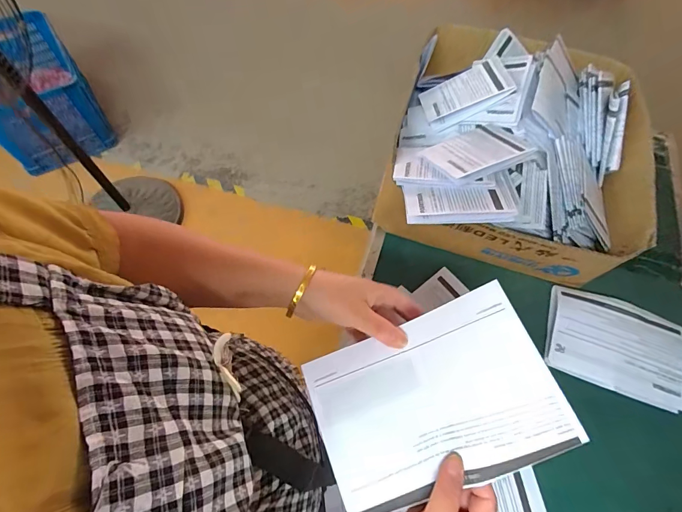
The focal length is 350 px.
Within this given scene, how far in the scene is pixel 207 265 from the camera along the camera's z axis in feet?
1.118

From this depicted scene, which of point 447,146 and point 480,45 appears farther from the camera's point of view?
point 480,45

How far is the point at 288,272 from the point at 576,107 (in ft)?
2.100

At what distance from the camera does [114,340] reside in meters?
0.189

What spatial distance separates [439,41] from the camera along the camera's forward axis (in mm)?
746

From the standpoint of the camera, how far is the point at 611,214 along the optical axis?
0.611 metres

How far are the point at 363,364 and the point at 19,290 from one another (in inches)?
10.65

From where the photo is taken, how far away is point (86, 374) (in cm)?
16.7

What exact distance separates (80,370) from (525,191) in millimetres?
599

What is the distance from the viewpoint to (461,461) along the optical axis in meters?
0.311

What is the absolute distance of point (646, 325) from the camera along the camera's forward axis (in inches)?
23.68

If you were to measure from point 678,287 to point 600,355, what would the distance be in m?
0.250

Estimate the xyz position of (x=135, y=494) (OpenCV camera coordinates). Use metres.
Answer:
(-0.093, 0.108, 0.157)

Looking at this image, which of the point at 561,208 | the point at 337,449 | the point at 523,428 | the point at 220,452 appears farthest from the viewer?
the point at 561,208

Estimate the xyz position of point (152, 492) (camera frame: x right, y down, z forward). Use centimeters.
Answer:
(-8.9, 11.1, 16.3)

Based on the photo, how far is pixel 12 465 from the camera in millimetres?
133

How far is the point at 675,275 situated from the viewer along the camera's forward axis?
0.674 m

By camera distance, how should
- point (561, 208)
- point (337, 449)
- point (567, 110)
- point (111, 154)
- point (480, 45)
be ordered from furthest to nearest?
point (111, 154) > point (480, 45) > point (567, 110) > point (561, 208) > point (337, 449)

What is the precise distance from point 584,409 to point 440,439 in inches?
15.16

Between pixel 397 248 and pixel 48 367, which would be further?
pixel 397 248

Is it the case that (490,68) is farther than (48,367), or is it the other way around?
(490,68)

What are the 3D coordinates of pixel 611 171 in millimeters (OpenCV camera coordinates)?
(488, -152, 645)

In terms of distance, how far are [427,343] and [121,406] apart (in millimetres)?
257
